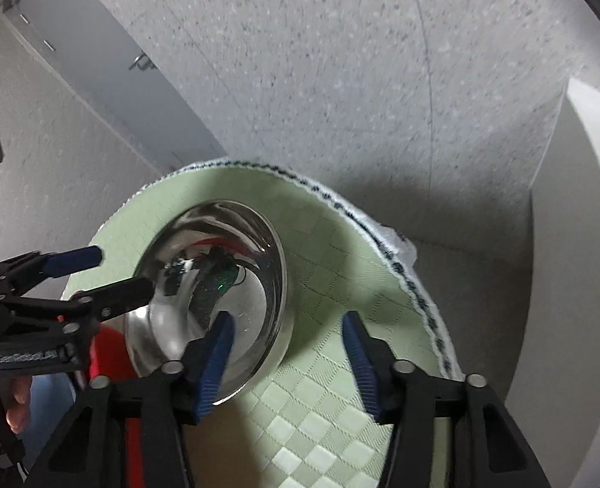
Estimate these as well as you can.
Not the pixel distance, the real one: how far is the mat @ 333,395 from point 370,395 in millimetres? Return JSON.
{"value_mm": 64}
